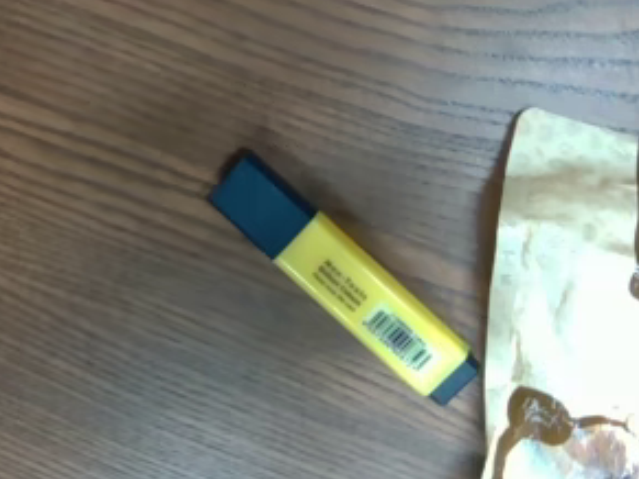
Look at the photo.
Operator: camera to pixel 306,273 distance pls
Options: 15.0 centimeters | 43.6 centimeters | 74.4 centimeters | 25.6 centimeters
Robot: 25.6 centimeters
Operator: i need the depth for pixel 598,308
Options: 6.0 centimeters | 11.9 centimeters | 23.6 centimeters
Robot: 23.6 centimeters
Operator: Distance from pixel 580,64 to pixel 598,308?
Options: 16.0 centimeters | 8.6 centimeters
Robot: 8.6 centimeters
